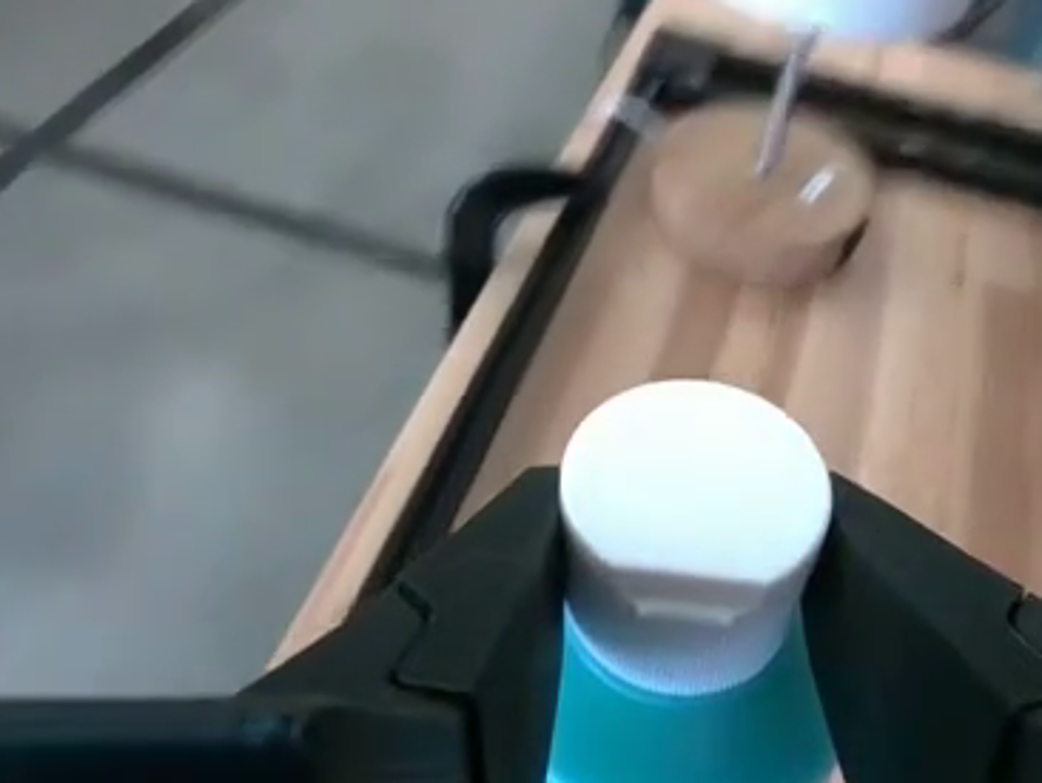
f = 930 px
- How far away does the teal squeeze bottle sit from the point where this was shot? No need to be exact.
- 10 cm
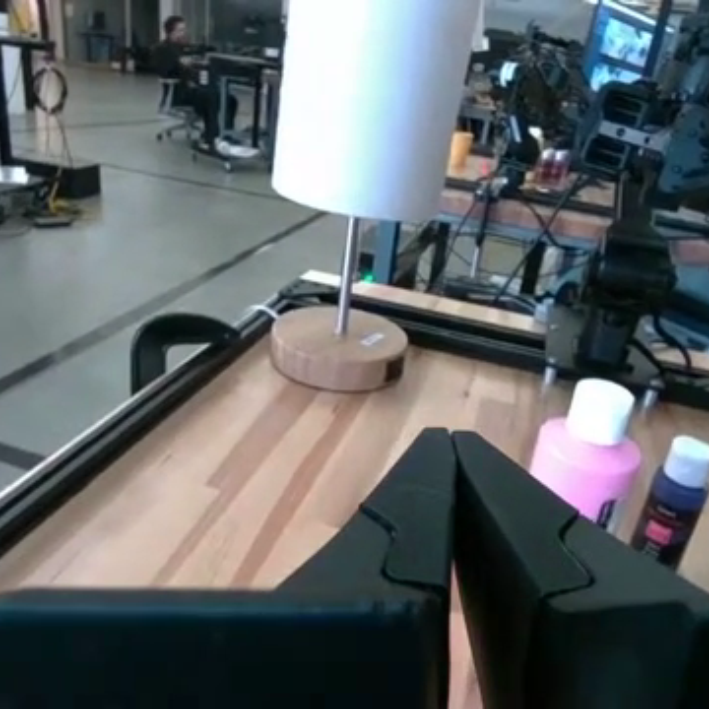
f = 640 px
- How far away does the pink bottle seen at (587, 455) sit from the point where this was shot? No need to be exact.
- 30 cm
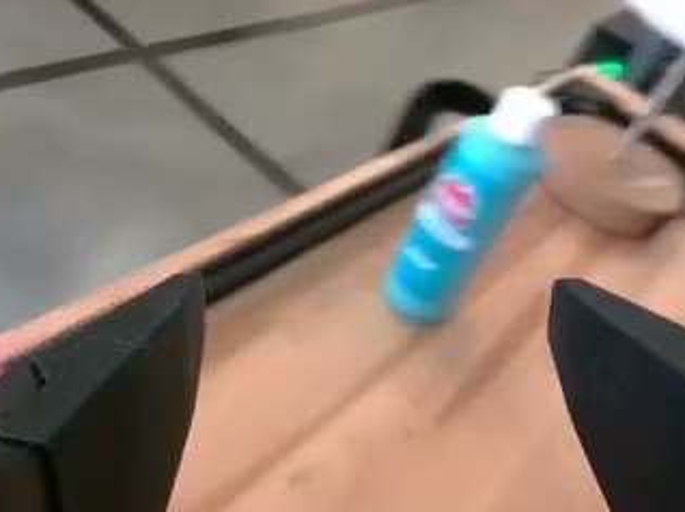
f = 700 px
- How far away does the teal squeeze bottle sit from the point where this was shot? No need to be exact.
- 38 cm
